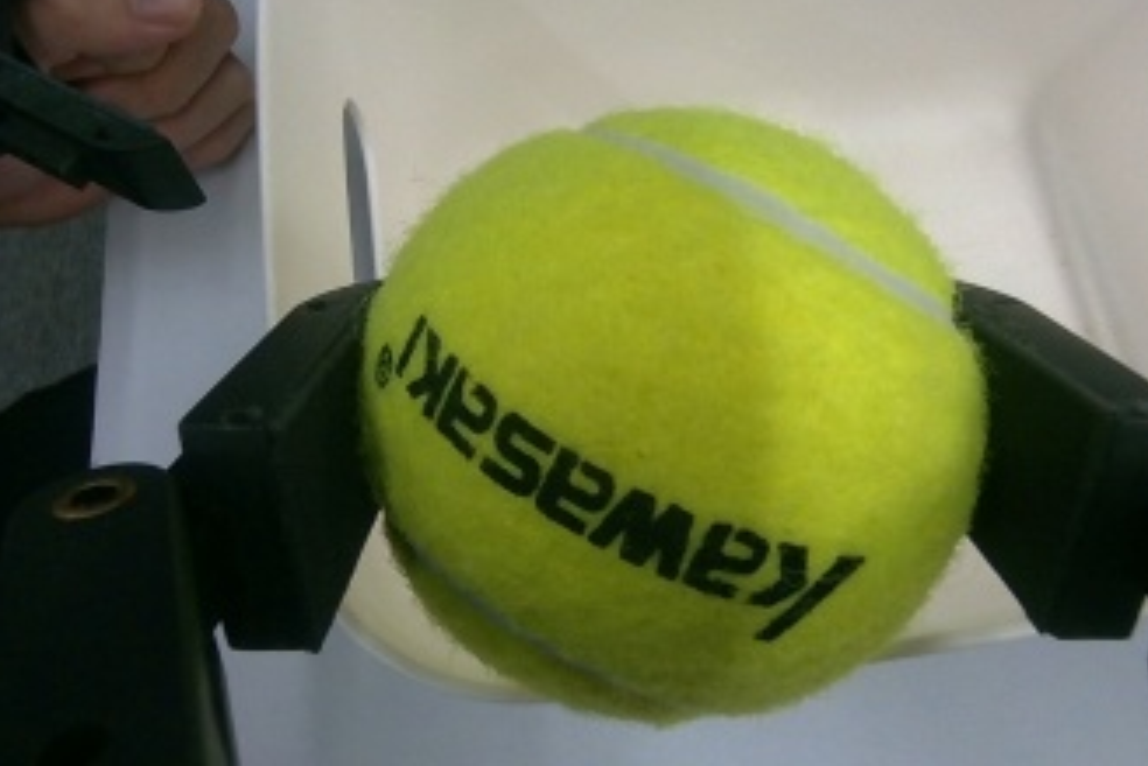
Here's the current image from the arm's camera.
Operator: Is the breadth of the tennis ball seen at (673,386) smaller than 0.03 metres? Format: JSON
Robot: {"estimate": false}
